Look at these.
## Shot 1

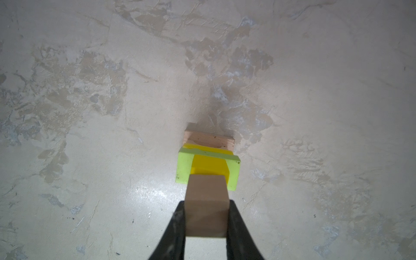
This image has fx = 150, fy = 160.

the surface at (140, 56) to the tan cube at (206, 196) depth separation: 12.8 centimeters
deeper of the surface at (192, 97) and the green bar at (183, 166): the surface at (192, 97)
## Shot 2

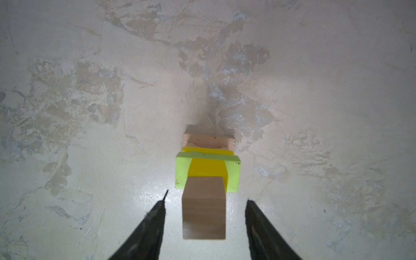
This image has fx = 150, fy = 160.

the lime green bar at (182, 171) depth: 13.7 centimeters
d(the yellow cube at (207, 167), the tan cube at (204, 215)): 4.1 centimeters
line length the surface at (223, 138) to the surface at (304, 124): 12.3 centimeters
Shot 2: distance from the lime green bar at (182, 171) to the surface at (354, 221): 29.8 centimeters
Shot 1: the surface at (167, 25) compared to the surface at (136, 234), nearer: the surface at (167, 25)
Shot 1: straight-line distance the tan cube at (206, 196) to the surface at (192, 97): 15.8 centimeters
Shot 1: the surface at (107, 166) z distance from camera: 23.5 centimeters
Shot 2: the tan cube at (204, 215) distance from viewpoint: 8.4 centimeters
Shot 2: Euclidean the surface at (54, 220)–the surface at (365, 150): 51.3 centimeters
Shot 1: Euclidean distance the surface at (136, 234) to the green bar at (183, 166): 19.9 centimeters
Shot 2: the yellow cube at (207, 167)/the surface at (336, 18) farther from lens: the surface at (336, 18)
